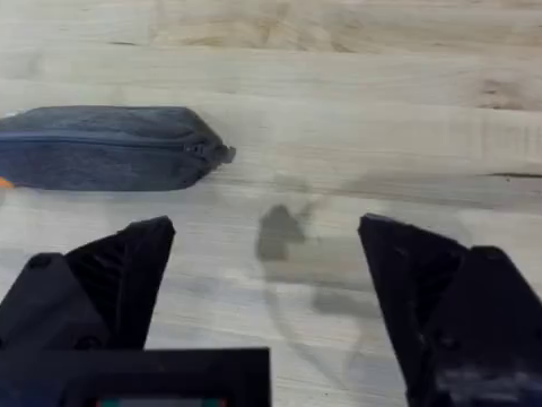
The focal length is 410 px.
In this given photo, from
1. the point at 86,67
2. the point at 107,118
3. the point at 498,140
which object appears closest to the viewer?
the point at 107,118

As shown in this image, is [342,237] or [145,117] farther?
[342,237]

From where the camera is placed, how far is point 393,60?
15.24 inches

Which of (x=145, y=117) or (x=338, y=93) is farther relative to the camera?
(x=338, y=93)

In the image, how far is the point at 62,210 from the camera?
1.427 ft

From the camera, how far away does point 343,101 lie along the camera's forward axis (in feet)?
1.292

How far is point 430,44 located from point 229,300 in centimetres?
30.9

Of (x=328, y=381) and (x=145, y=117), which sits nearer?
(x=145, y=117)

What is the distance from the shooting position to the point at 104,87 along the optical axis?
0.428m

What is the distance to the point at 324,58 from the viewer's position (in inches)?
15.59

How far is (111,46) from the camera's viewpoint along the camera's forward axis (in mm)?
427

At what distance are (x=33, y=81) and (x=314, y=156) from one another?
314 millimetres

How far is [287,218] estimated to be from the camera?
15.83 inches

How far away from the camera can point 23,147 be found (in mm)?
347

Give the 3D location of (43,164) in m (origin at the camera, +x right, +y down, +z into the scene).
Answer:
(-0.205, -0.035, 0.368)

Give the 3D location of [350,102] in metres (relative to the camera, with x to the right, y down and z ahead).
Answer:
(0.076, -0.096, 0.393)

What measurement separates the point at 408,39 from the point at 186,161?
234 millimetres

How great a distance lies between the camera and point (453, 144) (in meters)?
0.380

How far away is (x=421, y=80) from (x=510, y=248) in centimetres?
17.1

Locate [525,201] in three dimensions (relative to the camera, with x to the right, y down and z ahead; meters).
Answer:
(0.227, -0.002, 0.372)

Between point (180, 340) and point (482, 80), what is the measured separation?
0.381 metres

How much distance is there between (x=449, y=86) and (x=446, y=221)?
0.405ft

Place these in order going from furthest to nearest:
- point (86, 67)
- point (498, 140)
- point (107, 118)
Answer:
point (86, 67) > point (498, 140) > point (107, 118)
